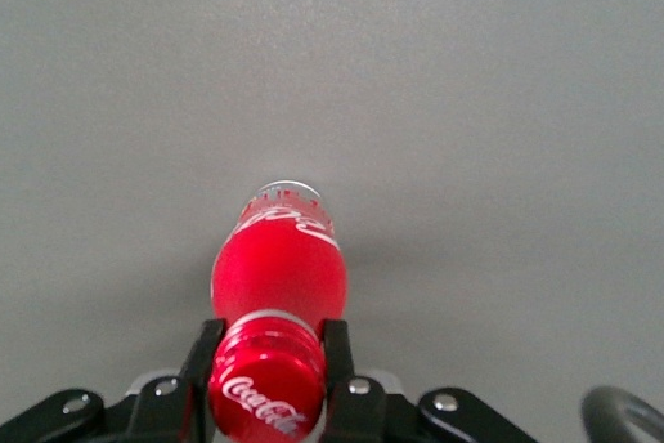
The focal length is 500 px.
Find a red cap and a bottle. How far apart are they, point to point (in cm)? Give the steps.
Red cap: pixel (265, 389), depth ≈ 10.5 cm
Bottle: pixel (281, 278), depth ≈ 14.9 cm
Difference across the image ≈ 1.5 cm
Depth difference = 14.9 - 10.5 = 4.4 cm
Straight-line distance = sqrt(difference across the image^2 + depth difference^2) = sqrt(1.5^2 + 4.4^2) = 4.6 cm
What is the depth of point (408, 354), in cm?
30.4
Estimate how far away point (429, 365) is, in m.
0.305
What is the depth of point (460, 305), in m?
0.300
